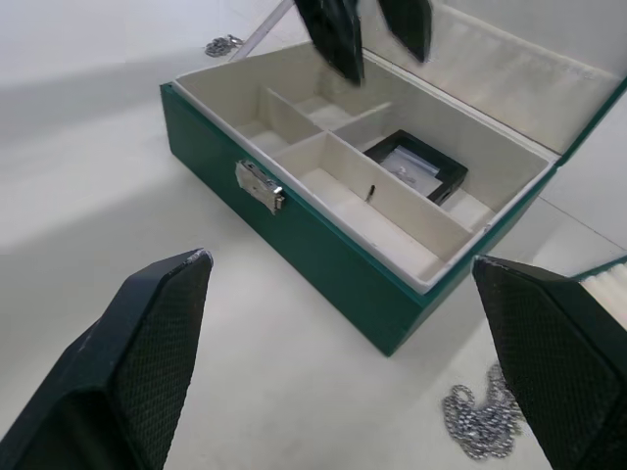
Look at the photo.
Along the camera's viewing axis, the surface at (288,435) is 18.3 cm out.
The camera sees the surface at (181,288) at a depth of 8.2 cm.
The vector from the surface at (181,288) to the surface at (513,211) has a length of 20.6 cm.
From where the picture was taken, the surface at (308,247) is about 22.4 cm away.
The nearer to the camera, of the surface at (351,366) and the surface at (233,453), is the surface at (233,453).
